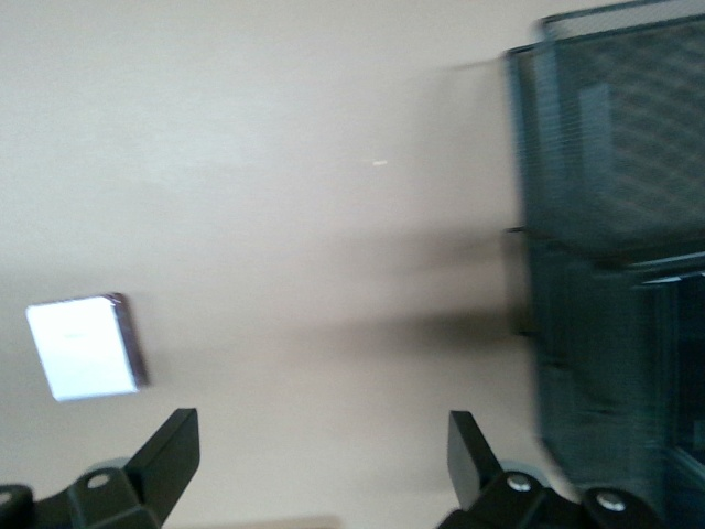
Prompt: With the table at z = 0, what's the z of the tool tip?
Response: Approx. 197 millimeters

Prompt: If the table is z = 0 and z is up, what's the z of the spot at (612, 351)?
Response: Approx. 125 millimeters

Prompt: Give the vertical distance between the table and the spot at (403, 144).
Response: Approx. 0 millimeters

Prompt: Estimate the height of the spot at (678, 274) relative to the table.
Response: Approx. 151 millimeters

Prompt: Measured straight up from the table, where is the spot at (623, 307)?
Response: Approx. 139 millimeters

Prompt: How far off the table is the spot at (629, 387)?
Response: Approx. 138 millimeters

